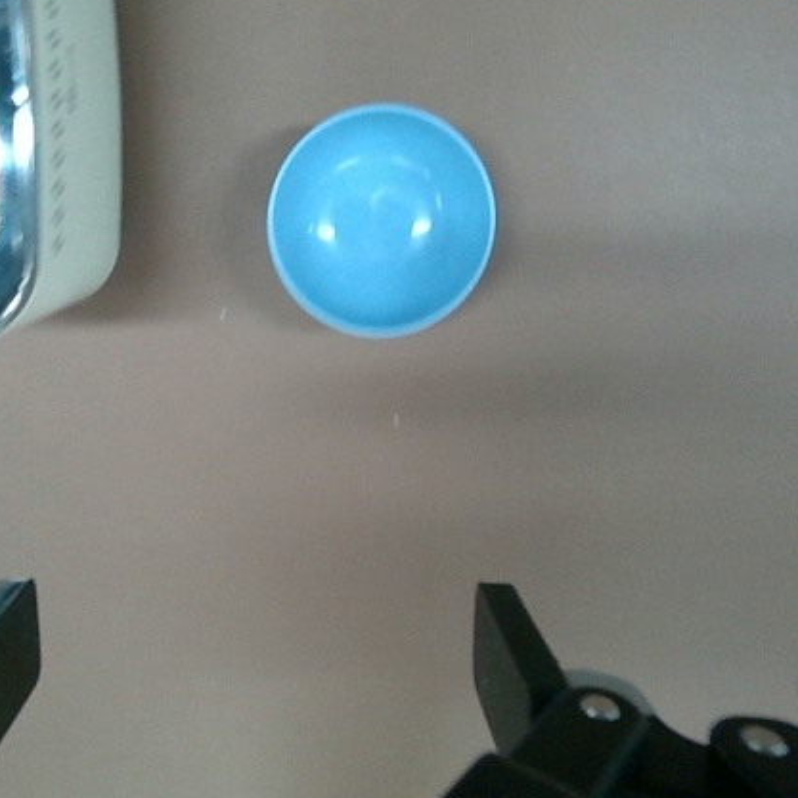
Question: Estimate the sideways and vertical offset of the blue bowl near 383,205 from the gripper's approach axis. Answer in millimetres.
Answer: 61 to the right, 124 up

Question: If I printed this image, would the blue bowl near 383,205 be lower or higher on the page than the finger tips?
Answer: higher

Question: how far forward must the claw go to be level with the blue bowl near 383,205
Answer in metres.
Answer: 0.319

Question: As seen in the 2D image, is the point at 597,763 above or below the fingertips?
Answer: below

